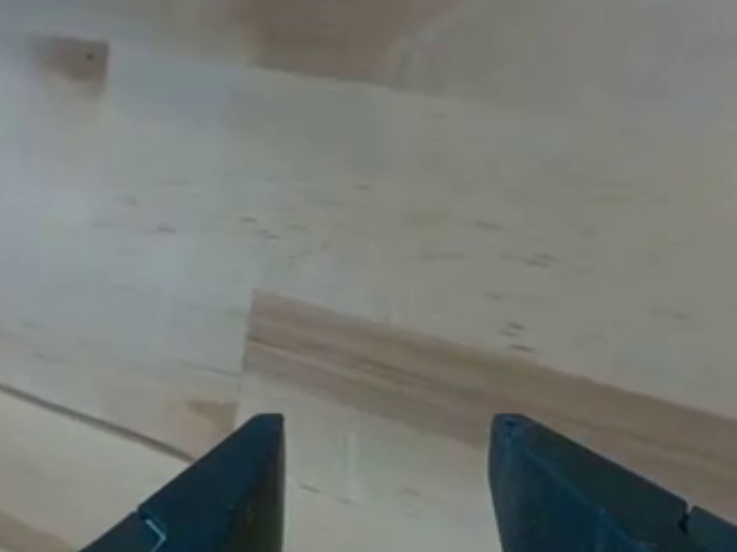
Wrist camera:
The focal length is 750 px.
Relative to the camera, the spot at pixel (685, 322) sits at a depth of 5.2in.
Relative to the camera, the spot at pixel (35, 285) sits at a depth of 7.0in.
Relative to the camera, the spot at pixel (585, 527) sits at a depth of 3.0in.
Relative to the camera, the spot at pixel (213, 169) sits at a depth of 6.2in.
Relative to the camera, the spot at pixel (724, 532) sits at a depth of 2.7in.
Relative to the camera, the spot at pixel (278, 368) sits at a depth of 6.2in.
